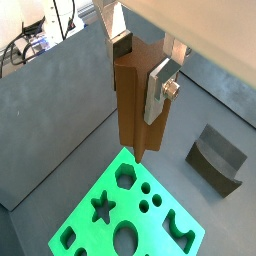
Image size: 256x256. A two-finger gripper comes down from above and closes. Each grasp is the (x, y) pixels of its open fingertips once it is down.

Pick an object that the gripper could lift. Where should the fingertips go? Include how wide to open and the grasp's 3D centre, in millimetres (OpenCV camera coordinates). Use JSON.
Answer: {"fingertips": [[208, 185], [219, 167]], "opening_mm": 53, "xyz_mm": [227, 90, 396]}

